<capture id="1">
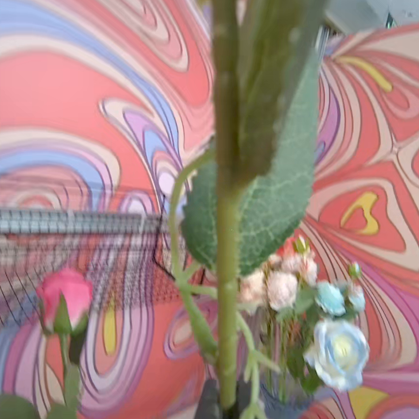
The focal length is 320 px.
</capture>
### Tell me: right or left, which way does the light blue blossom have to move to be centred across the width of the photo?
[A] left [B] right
[A]

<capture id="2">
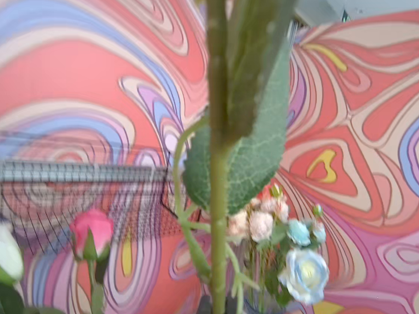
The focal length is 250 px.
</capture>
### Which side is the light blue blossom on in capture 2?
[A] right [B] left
[A]

